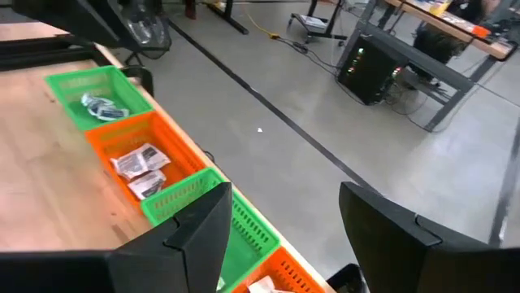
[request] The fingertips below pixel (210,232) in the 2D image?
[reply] No.
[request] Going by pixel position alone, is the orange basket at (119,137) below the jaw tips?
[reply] No.
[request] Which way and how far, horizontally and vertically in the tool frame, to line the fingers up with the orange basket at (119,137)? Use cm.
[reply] Shift 24.3 centimeters to the left and 7.7 centimeters down.
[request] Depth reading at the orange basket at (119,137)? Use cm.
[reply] Its depth is about 41.8 centimeters.
